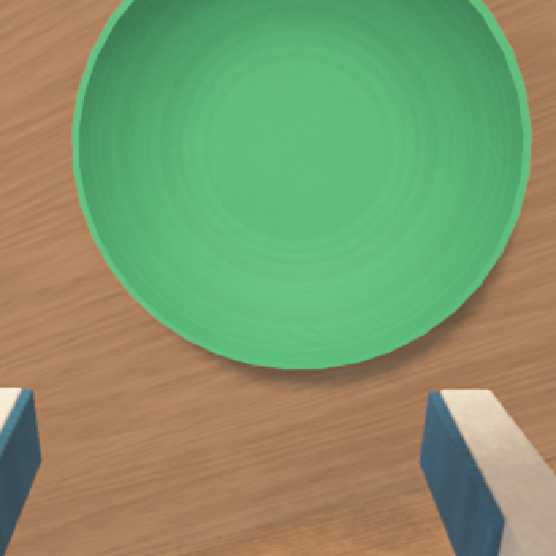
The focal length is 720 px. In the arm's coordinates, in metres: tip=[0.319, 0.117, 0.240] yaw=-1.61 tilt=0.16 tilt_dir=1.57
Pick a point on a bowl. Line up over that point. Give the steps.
Bowl: pixel (301, 141)
Going straight down, the gripper lands at: (314, 120)
Error right in the picture ≈ -0.006 m
Error up in the picture ≈ -0.009 m
Picture right, in the arm's axes = (cos(yaw), sin(yaw)) = (cos(-1.61), sin(-1.61)) = (-0.039, -0.999)
Picture up, in the arm's axes = (-sin(yaw), cos(yaw)) = (0.999, -0.039)
Move = error right × picture right + error up × picture up = -0.006 × (-0.039, -0.999) + (-0.009) × (0.999, -0.039) = (-0.009, 0.006) m
Target = tip + move = (0.319, 0.117) + (-0.009, 0.006) = (0.310, 0.123) m
Distance to move = √((-0.009)² + 0.006²) = 0.011 m
Already lined up (within 0.02 m)? 0.011 < 0.02, so yes
